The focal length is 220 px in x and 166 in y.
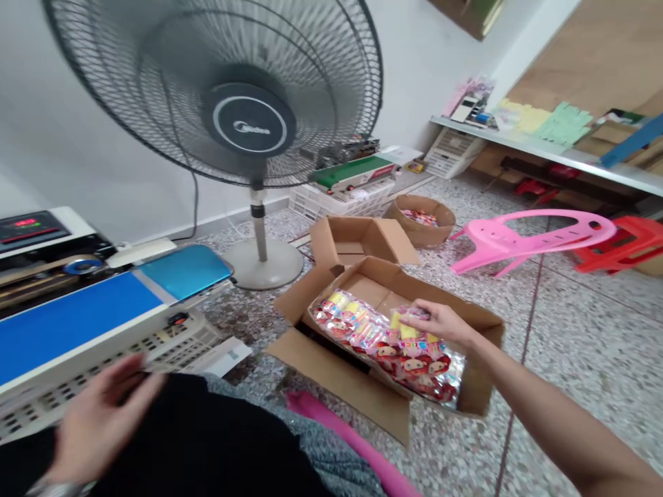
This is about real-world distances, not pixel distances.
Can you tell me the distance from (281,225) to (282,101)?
3.340 ft

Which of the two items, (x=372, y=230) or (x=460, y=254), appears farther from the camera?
(x=460, y=254)

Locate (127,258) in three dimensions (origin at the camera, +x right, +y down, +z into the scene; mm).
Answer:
(-441, 28, 483)

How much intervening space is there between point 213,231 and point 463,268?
1440mm

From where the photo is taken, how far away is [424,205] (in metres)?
1.416

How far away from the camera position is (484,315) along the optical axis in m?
0.603

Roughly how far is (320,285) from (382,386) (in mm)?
383

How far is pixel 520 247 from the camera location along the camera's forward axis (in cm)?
113.0

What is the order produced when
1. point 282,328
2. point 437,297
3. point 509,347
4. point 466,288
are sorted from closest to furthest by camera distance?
point 437,297 → point 282,328 → point 509,347 → point 466,288

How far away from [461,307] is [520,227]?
1895mm

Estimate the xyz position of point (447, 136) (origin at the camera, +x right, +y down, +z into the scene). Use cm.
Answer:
(111.3, -142.6, 203.1)

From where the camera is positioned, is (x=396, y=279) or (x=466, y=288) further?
(x=466, y=288)

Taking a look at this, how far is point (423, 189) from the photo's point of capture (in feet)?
6.650

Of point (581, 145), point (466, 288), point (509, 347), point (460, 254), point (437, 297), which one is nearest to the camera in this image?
point (437, 297)

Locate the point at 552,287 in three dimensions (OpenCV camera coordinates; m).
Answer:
(1.452, 0.335, 1.390)

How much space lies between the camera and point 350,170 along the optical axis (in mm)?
1208

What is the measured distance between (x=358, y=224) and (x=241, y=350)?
861 millimetres

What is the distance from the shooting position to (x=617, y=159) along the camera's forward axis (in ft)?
5.033

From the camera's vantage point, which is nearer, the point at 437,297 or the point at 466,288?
the point at 437,297

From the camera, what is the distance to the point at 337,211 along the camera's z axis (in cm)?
112.8

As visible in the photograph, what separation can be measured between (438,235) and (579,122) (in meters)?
2.093

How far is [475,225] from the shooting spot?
3.973ft

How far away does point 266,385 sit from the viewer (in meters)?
0.730
